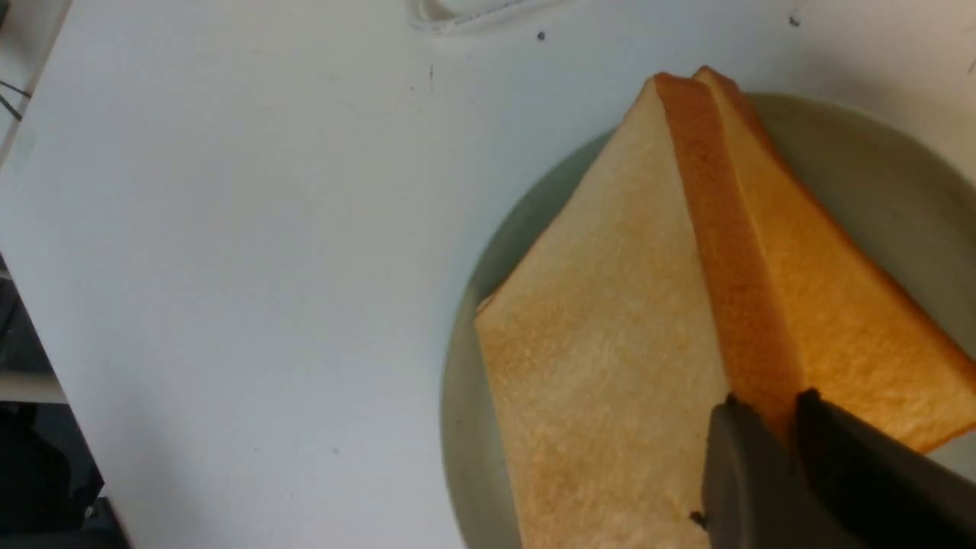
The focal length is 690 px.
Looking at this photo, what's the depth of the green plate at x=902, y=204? 19.5 cm
